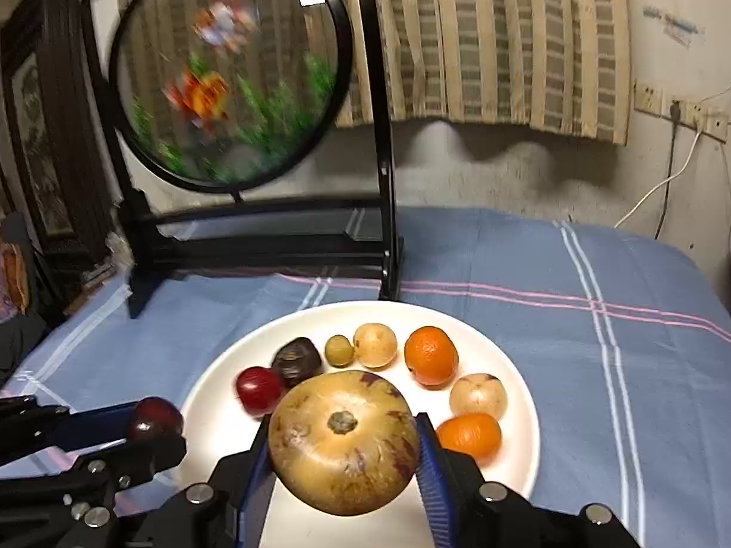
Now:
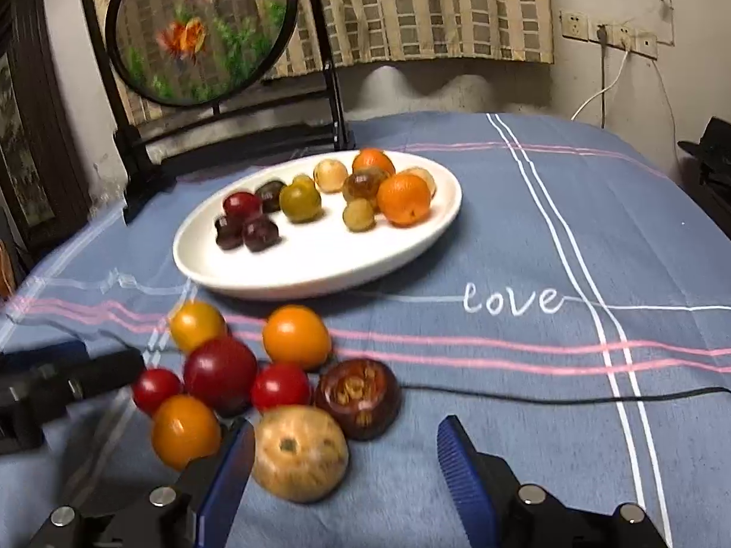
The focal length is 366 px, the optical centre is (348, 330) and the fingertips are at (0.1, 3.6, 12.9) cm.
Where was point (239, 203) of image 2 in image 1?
[256, 388]
